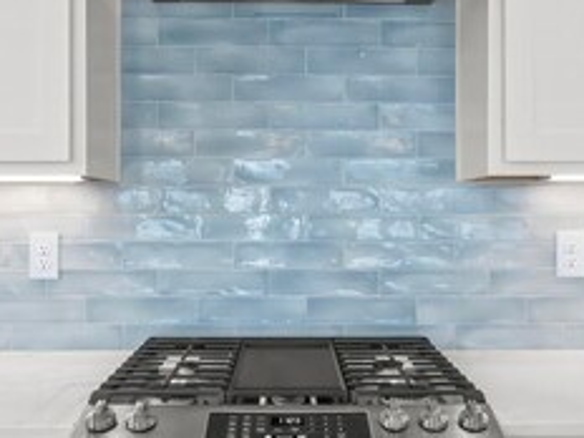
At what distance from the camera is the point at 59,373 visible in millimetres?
2166

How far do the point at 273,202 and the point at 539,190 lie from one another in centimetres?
70

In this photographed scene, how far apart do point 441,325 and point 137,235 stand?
0.83 meters

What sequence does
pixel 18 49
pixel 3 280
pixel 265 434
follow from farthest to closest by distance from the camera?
1. pixel 3 280
2. pixel 18 49
3. pixel 265 434

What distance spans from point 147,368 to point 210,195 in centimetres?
57

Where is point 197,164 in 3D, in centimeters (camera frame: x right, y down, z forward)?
(-25, -14, 239)

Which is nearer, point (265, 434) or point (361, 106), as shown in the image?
point (265, 434)

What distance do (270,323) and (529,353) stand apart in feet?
2.24

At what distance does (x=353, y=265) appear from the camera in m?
2.40

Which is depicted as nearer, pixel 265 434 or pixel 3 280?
pixel 265 434

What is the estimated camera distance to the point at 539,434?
168cm

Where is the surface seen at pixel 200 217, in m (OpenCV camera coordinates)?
(-0.24, 0.00, 2.39)

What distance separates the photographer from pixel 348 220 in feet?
7.86

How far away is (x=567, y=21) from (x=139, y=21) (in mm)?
1064

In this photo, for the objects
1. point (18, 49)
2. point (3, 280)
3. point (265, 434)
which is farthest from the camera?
point (3, 280)

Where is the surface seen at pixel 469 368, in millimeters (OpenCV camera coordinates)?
(437, 370, 2243)

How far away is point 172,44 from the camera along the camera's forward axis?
2.38 metres

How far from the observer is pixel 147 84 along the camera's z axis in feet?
7.81

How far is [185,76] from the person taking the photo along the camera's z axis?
93.8 inches

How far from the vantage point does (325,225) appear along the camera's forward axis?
7.85 ft

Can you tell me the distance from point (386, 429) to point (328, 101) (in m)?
1.03

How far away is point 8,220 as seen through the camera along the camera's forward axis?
7.78 ft
